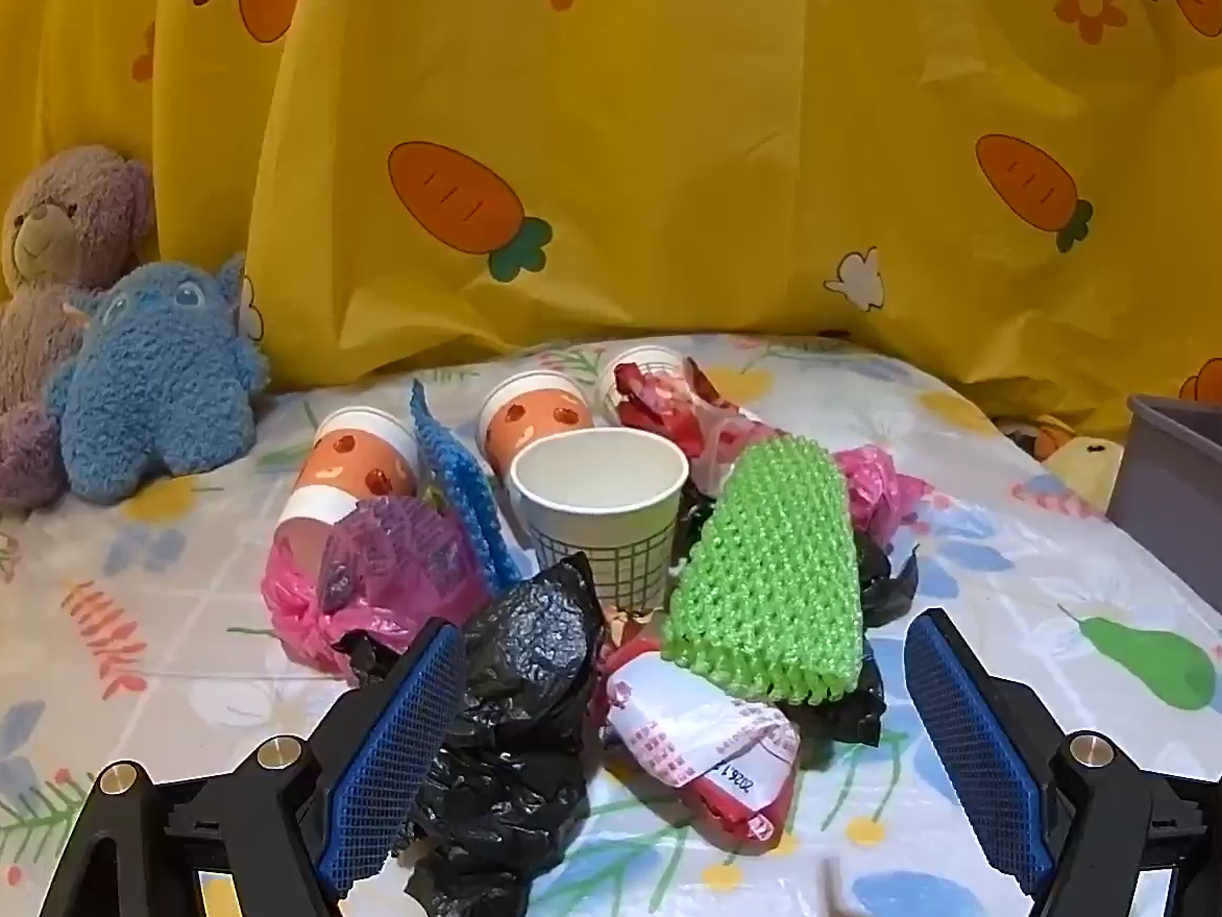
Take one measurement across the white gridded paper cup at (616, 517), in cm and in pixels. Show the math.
Real size ≈ 6.0 cm
Opposite edges: (515, 500), (675, 527)
Size in pixels = √((675 - 515)² + (527 - 500)²) = 162 px
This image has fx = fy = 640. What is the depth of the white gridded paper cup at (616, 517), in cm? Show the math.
Distance from the camera = focal length · real size / size in pixels = 640 · 6.0 / 162 = 23.7 cm
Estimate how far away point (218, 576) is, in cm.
27.5
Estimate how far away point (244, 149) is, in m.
0.393
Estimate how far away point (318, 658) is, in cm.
23.0
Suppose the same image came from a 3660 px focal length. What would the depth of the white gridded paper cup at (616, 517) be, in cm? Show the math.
Distance from the camera = focal length · real size / size in pixels = 3660 · 6.0 / 162 = 135.6 cm
